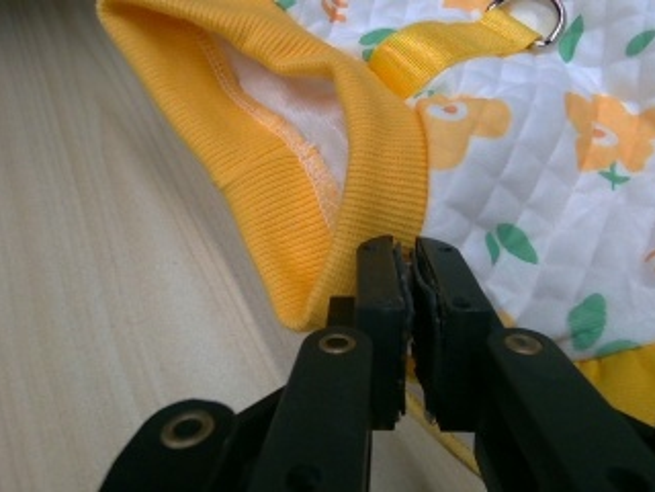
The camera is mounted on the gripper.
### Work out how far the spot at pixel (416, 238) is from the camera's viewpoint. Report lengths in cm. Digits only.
9.1

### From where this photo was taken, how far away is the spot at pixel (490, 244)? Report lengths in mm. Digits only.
93

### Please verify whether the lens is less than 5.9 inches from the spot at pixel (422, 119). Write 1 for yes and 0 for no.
1

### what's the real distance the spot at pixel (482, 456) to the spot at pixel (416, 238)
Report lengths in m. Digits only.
0.042

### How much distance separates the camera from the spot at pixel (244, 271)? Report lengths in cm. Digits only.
13.8

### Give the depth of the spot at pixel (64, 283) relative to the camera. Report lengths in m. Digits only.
0.148

